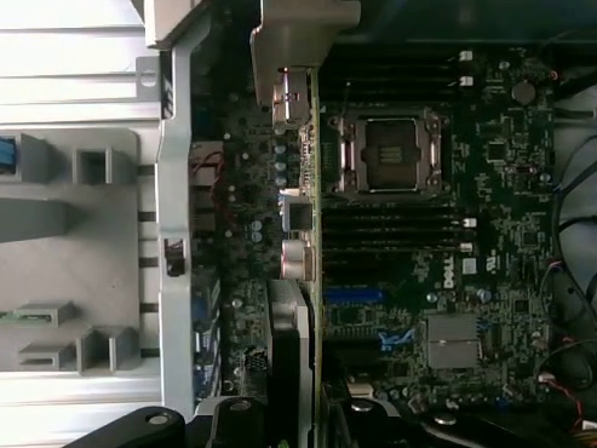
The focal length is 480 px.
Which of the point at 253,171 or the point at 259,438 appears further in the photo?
the point at 253,171

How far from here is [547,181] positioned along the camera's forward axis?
0.418 meters

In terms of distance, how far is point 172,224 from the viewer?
0.799 ft

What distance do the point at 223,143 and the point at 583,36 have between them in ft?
0.987

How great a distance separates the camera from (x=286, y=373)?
131mm

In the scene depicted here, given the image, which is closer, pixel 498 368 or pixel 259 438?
pixel 259 438

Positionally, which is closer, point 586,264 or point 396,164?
point 396,164

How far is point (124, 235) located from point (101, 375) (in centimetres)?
11.7

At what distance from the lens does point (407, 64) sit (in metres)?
0.401

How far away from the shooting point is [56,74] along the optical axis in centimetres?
39.5

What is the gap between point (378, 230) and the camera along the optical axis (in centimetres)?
40.3

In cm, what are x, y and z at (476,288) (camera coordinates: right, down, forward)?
(15.2, 5.6, 41.6)

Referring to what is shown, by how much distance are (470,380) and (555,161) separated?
0.655 ft

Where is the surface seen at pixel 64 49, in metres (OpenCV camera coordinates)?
(-0.200, -0.150, 0.395)

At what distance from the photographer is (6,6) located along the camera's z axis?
1.276ft

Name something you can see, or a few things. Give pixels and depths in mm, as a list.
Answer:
- pale metal bracket (294,16): 129 mm
- gpu (293,343): 132 mm

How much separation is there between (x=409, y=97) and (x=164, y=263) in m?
0.260

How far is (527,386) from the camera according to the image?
0.423 m
